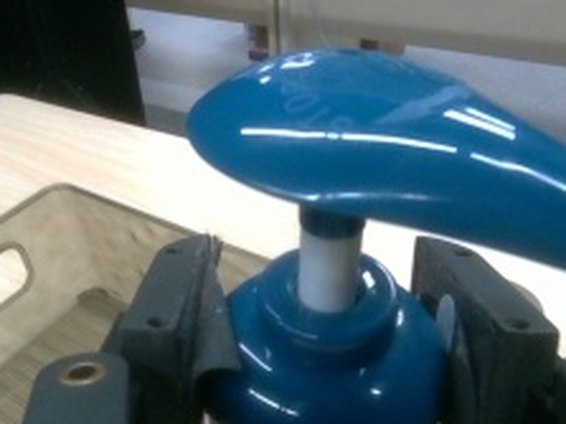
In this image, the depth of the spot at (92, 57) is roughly 133.0 centimeters.
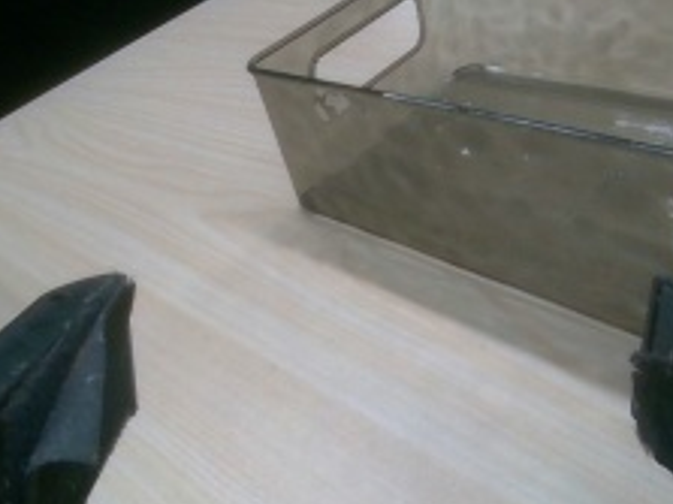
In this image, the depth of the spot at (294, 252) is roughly 30.3 centimeters.
